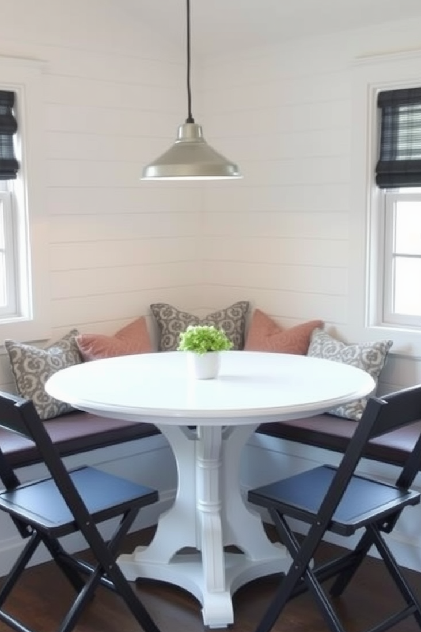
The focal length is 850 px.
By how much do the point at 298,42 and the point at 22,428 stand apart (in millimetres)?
2727

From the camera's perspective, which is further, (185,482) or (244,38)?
(244,38)

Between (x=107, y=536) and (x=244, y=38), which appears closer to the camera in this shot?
(x=107, y=536)

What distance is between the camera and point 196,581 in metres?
3.27

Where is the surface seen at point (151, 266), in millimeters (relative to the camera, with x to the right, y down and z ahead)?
(-339, -283, 4846)

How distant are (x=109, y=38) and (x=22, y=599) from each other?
2.85m

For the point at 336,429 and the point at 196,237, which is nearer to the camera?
the point at 336,429

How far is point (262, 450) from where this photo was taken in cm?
406

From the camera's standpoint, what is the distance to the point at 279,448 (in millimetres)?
3985

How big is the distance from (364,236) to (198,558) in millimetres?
1797

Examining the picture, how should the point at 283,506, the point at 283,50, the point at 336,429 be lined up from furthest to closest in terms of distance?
the point at 283,50, the point at 336,429, the point at 283,506

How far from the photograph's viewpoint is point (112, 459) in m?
3.90

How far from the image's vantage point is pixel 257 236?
4.80 meters

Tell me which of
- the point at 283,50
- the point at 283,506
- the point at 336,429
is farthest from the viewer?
the point at 283,50

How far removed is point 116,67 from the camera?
455 centimetres

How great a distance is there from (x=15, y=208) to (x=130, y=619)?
6.90ft

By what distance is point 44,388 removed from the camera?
380 centimetres

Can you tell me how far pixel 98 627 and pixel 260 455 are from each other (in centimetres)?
126

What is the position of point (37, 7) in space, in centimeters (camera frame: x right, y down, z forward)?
(-85, -152, 417)

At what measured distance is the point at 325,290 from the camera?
14.7 ft

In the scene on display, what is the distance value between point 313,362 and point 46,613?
1487 mm

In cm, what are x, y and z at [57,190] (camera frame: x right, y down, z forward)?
(-78, -64, 433)

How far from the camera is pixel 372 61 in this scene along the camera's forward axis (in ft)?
13.6
